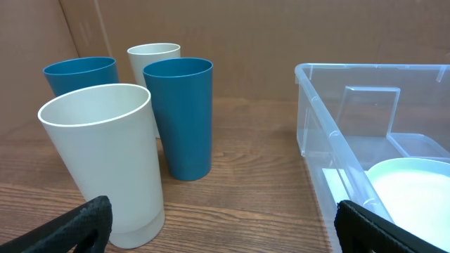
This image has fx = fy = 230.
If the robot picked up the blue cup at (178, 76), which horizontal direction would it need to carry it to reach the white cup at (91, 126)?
left
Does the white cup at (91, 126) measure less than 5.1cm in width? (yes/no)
No.
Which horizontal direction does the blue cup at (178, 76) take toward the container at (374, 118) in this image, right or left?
right
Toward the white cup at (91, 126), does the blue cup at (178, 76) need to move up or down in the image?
down
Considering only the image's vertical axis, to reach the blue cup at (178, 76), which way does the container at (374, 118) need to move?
up
